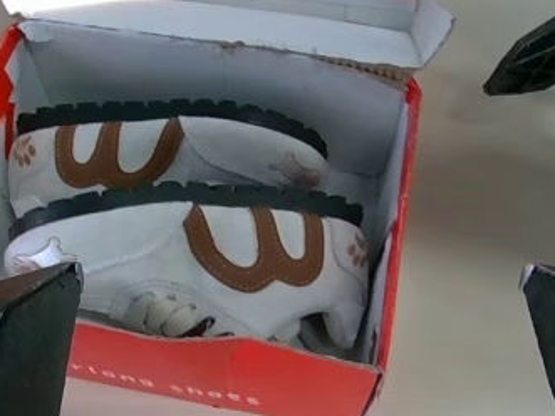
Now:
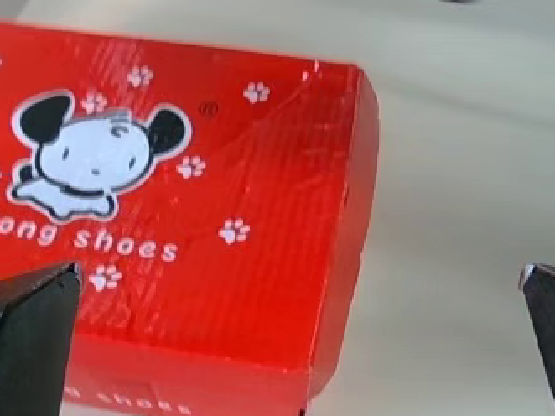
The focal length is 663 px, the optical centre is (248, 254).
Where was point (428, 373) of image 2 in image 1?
[475, 368]
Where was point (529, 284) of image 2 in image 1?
on the gripper
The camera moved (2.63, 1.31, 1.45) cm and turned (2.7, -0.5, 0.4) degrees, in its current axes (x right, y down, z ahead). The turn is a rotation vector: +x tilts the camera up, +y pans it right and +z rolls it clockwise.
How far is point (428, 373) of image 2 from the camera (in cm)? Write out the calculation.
Same point in image 1: (475, 368)
Lens distortion: small
With the camera's turn undone = (475, 368) rotated by (-2.7, 0.5, -0.4) degrees = (485, 399)
Parallax in x = 485 - 428 = 57 px
Pixels from centre = 485 - 248 = 237 px
Depth = (focal length · move right - pixels from centre · move ahead) / parallax = (663 · 2.63 - 237 · 1.45) / 57 = (1743.69 - 343.65) / 57 = 1400.04 / 57 = 24.6 cm
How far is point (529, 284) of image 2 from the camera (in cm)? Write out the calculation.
Same point in image 1: it moves with the camera, so can't triangulate
Estimated depth ≈ 10.4 cm
